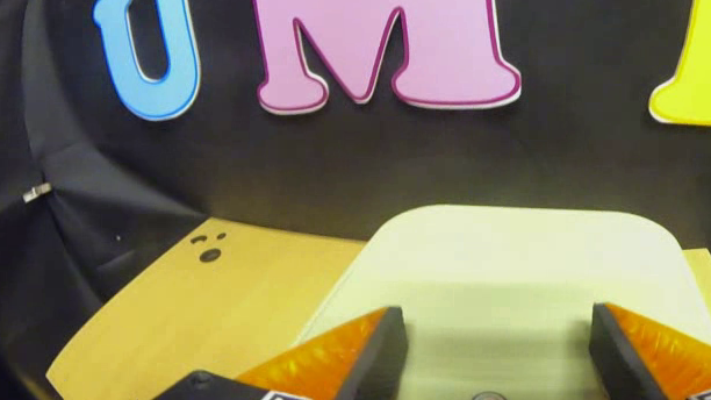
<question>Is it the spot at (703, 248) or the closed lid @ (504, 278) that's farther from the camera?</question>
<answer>The spot at (703, 248), it's more distant.</answer>
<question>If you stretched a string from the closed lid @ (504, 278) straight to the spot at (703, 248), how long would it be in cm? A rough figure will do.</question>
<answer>Roughly 48 cm.</answer>
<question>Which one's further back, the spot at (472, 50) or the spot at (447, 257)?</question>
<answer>It would be the spot at (472, 50).</answer>
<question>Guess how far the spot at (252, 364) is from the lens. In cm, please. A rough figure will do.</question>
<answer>Somewhere near 50 cm.</answer>
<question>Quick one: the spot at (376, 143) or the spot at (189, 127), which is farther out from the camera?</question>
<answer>Looks like the spot at (189, 127).</answer>
